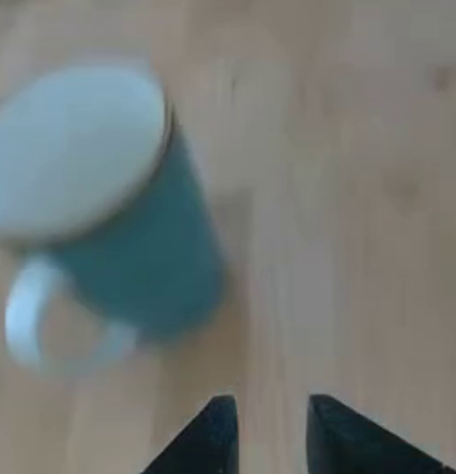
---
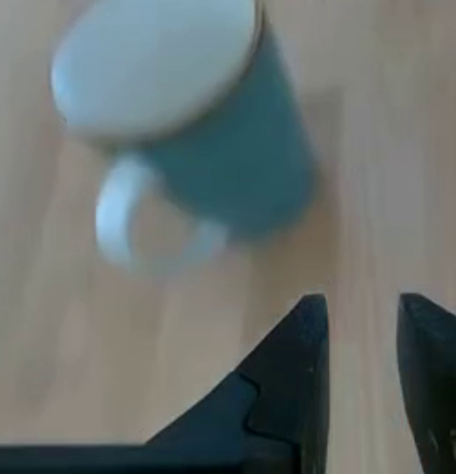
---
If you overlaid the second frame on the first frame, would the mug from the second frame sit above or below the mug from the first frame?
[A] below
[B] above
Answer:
[B] above
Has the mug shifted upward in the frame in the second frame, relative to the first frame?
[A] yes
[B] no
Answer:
[A] yes
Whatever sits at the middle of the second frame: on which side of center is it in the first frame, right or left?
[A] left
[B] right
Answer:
[A] left
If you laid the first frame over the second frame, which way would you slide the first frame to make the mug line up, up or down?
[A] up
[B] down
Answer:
[A] up
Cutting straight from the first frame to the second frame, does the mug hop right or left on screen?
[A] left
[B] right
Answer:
[B] right
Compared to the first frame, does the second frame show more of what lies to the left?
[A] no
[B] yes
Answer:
[B] yes
